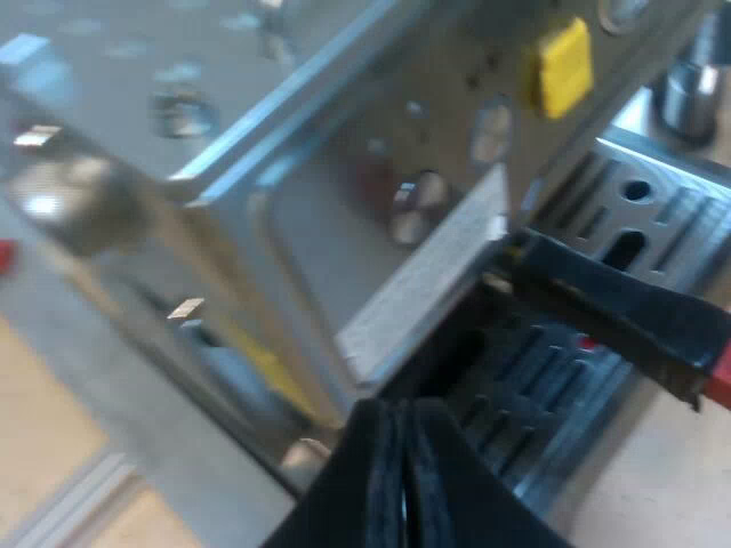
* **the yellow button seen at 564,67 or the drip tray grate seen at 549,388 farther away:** the drip tray grate
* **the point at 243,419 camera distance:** 0.365 metres
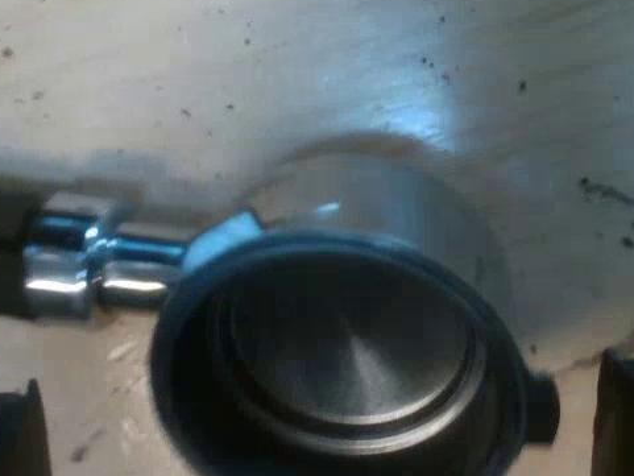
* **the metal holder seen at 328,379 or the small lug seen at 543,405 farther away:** the metal holder
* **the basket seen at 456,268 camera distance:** 0.112 metres
